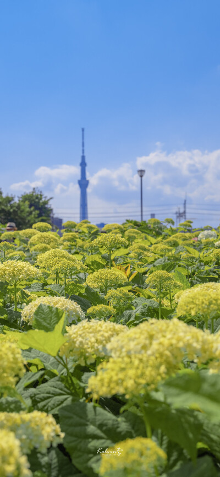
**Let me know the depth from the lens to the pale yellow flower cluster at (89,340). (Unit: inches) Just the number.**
40.6

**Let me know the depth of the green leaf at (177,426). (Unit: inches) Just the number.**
32.9

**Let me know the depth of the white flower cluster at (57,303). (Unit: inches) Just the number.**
52.8

